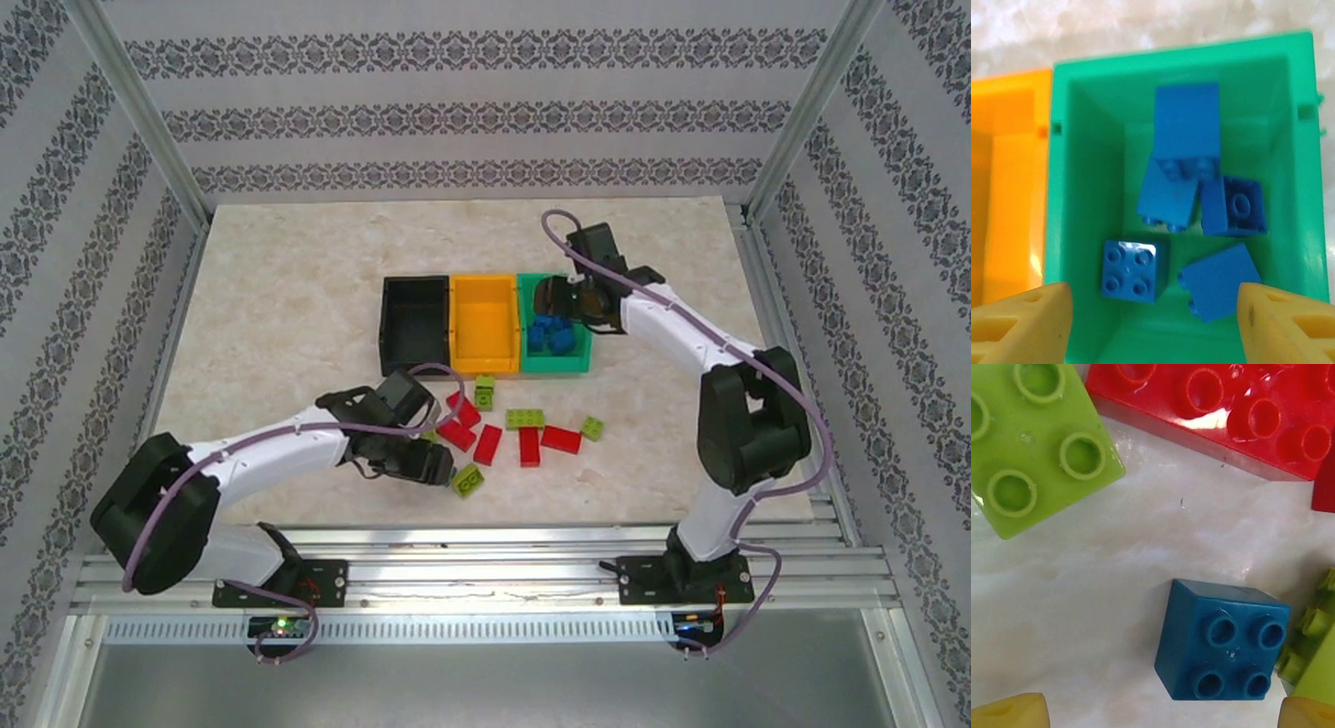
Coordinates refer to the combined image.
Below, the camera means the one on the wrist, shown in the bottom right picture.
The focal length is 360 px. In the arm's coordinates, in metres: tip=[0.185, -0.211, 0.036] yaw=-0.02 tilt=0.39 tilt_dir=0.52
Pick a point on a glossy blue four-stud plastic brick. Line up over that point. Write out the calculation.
Glossy blue four-stud plastic brick: at (1221, 640)
Spot straight below the gripper: (1138, 669)
Error right in the image: about 0.019 m
Error up in the image: about 0.016 m
Image right, in the arm's axes = (cos(yaw), sin(yaw)) = (cos(-0.02), sin(-0.02)) = (1.000, -0.020)
Image up, in the arm's axes = (-sin(yaw), cos(yaw)) = (0.020, 1.000)
Move = error right * image right + error up * image up = 0.019 * (1.000, -0.020) + 0.016 * (0.020, 1.000) = (0.019, 0.016) m
Goal = tip + move = (0.185, -0.211) + (0.019, 0.016) = (0.204, -0.195) m
Length of the move = sqrt(0.019^2 + 0.016^2) = 0.025 m
Lined up already (within 0.02 m)? 0.025 >= 0.02, so no
